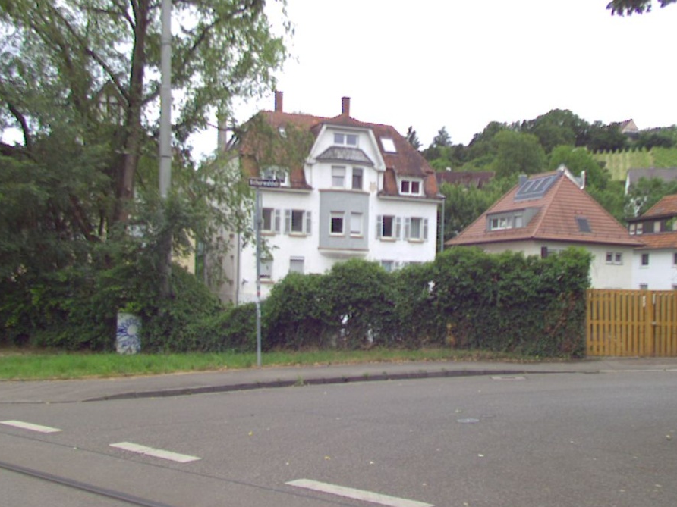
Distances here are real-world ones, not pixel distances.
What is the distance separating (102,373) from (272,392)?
3.89m

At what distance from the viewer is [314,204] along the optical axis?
50.3 meters

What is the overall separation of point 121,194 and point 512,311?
44.8 feet

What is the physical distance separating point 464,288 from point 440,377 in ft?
11.7

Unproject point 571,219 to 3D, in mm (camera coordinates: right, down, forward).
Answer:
(18049, -2499, 59306)

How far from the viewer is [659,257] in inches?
2672

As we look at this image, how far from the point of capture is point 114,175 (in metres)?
27.2

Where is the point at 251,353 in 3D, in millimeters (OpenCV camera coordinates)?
(-2335, 2624, 20167)

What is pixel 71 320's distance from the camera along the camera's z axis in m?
22.8

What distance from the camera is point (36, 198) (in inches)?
814

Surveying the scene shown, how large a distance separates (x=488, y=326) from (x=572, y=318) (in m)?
2.15

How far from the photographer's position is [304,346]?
20.2 m

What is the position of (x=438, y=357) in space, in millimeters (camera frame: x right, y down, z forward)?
(2514, 2561, 18986)

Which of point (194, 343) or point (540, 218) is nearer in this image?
point (194, 343)

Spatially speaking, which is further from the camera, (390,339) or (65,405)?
(390,339)

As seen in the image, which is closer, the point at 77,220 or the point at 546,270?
the point at 546,270

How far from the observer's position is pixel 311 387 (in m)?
15.3

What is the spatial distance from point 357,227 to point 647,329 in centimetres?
3248

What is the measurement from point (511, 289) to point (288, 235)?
1215 inches

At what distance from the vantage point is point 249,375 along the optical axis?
16.2 metres

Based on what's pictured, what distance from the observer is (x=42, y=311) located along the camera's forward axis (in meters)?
22.9

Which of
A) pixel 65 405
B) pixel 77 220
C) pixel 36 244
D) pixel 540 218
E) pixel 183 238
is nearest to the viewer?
pixel 65 405

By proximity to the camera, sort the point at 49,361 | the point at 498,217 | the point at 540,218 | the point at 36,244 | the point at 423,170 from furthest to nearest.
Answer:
the point at 498,217
the point at 540,218
the point at 423,170
the point at 36,244
the point at 49,361
